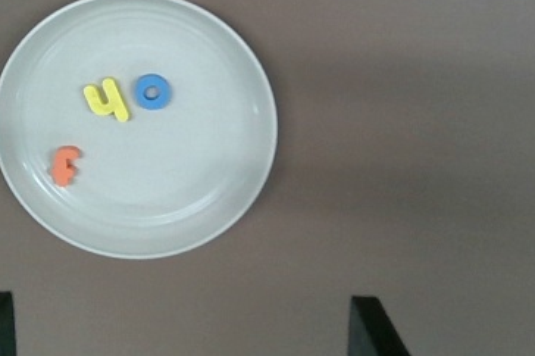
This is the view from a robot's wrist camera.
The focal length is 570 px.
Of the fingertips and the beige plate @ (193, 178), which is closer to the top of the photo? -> The beige plate @ (193, 178).
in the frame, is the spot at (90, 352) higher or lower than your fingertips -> Lower.
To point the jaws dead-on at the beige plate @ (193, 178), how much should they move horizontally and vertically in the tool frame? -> 1.0 centimetres left; 3.0 centimetres down.
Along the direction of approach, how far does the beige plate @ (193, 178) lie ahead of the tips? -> 26.6 centimetres.
